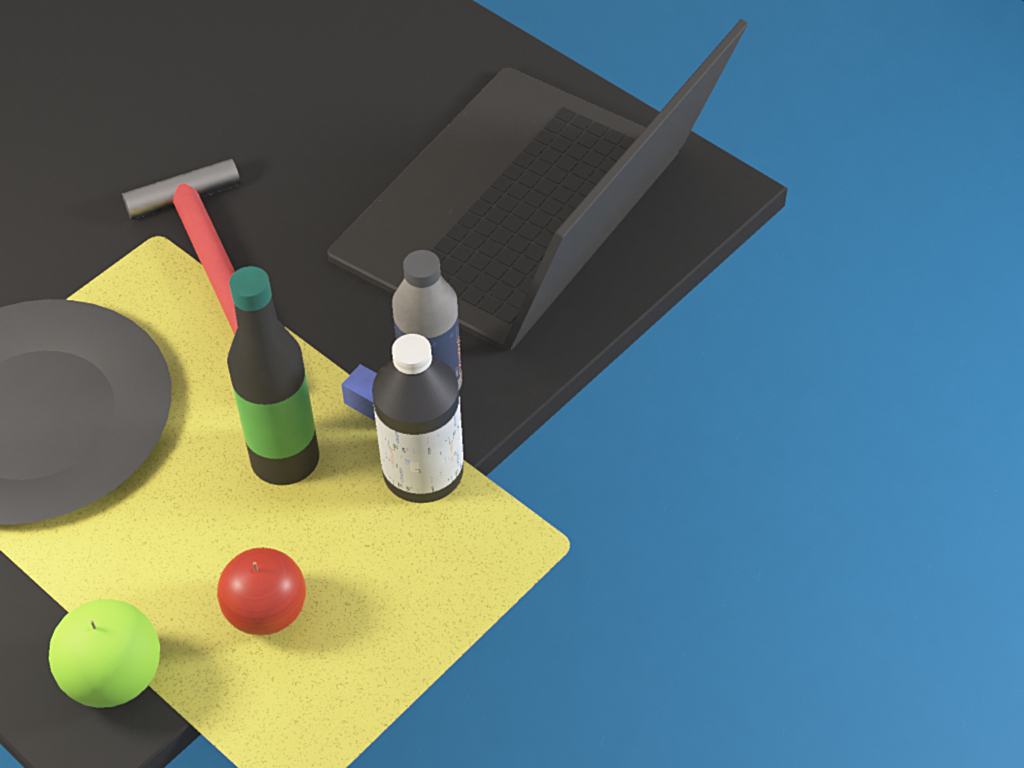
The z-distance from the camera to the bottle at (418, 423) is 1.37 m.
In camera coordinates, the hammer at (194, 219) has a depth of 1.63 m.
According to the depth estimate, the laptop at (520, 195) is 1.66 m from the camera.
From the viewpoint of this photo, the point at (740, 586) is 2.21 m away.
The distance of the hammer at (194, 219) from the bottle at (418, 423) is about 0.39 m.
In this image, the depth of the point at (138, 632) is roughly 1.31 m.
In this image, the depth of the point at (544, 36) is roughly 2.85 m.
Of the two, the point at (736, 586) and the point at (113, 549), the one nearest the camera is the point at (113, 549).
